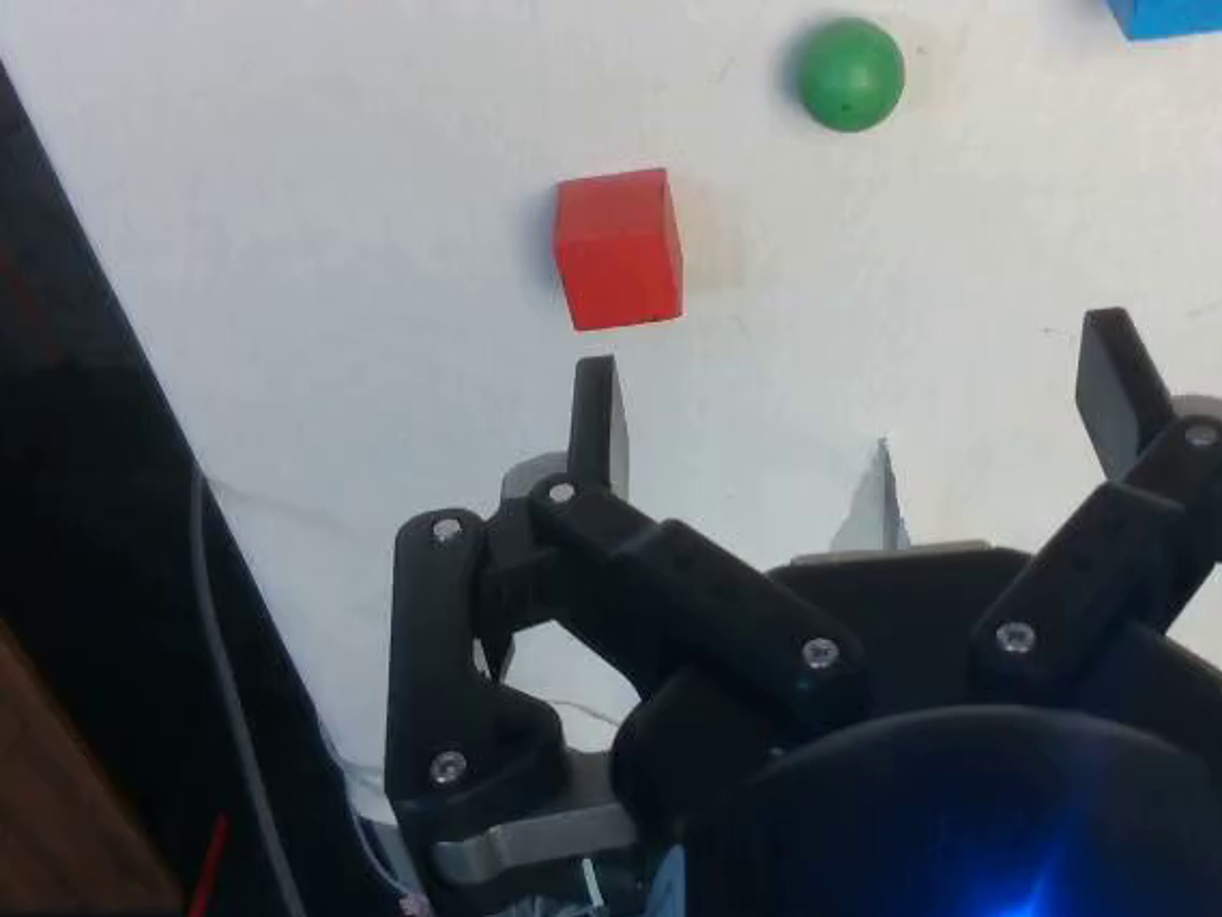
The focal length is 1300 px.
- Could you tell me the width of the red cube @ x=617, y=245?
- Maybe 54 millimeters.
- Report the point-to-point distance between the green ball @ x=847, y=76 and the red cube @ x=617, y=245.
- ~117 millimeters
